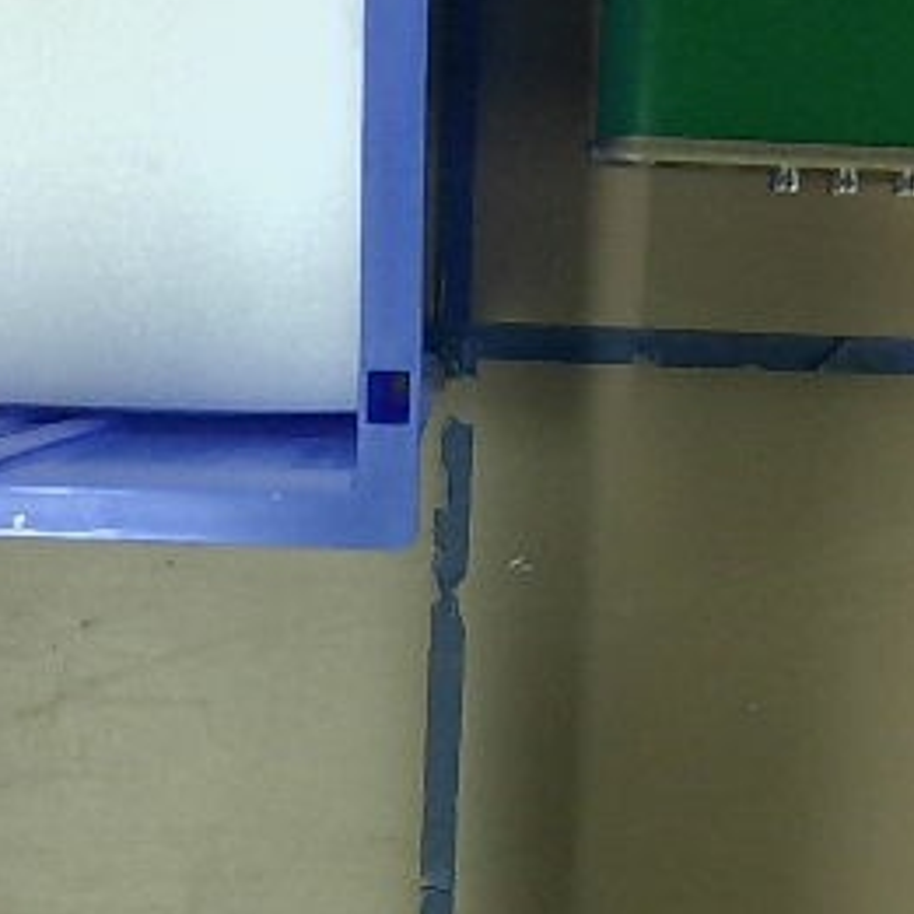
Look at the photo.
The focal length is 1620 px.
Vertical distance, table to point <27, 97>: 3 cm
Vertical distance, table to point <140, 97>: 3 cm
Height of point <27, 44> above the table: 3 cm
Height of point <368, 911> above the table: 0 cm
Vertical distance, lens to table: 45 cm
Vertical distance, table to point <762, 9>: 7 cm
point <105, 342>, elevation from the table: 3 cm
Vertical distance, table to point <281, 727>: 0 cm
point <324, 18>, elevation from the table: 3 cm
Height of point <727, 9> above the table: 7 cm
